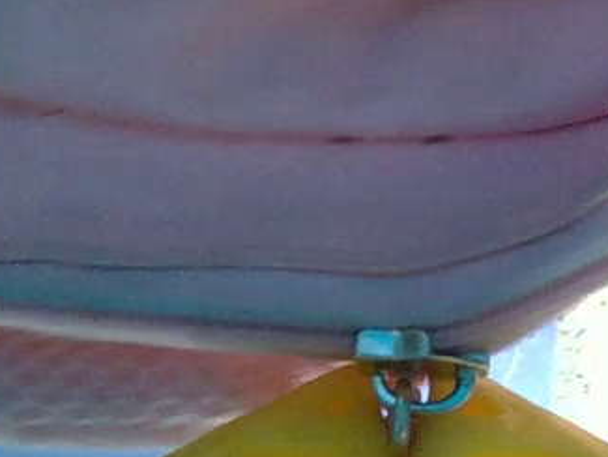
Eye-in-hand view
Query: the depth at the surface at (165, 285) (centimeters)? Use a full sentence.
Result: Measured from the camera, the surface at (165, 285) is 12.0 centimeters away.
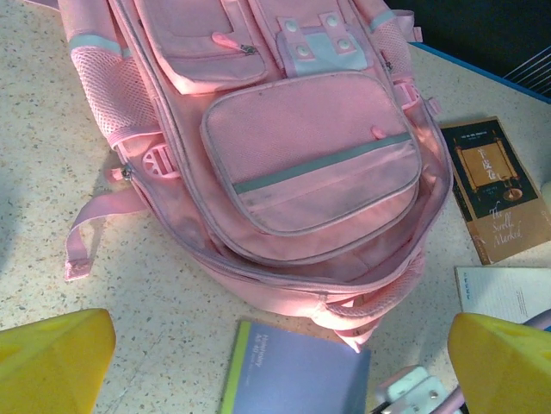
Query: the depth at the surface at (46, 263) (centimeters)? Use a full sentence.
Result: Measured from the camera, the surface at (46, 263) is 27.3 centimeters away.
